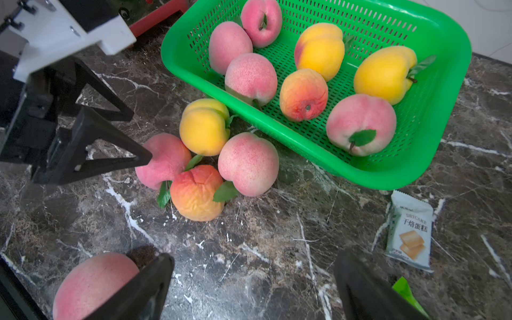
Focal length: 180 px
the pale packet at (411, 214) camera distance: 9.4 inches
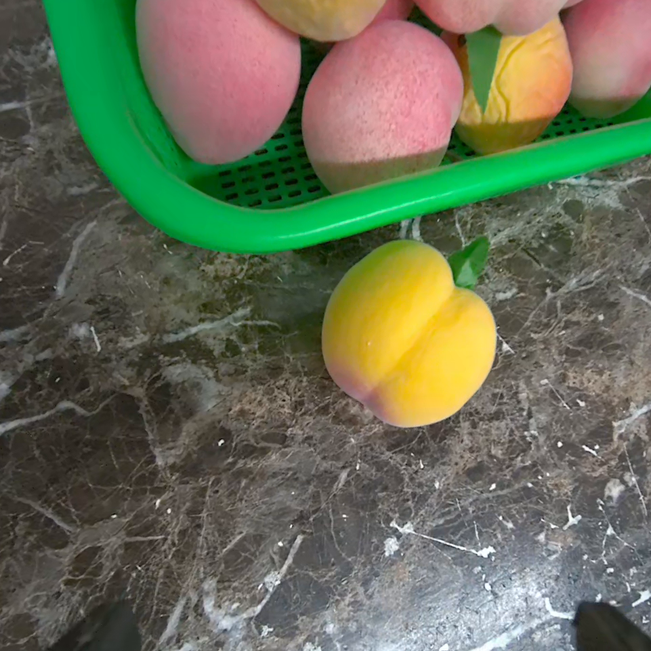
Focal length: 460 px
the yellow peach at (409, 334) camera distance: 7.6 inches
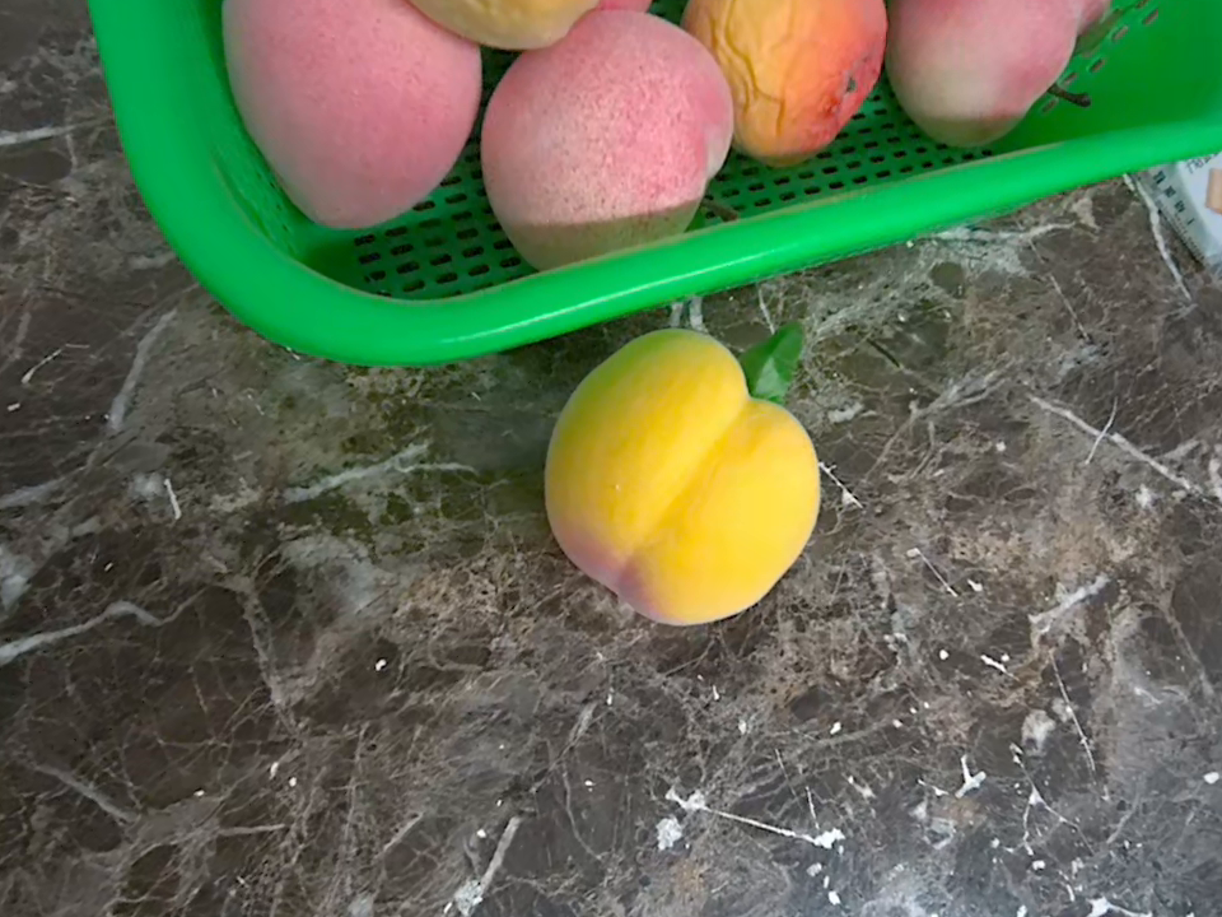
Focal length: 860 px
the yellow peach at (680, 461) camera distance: 9.2 inches
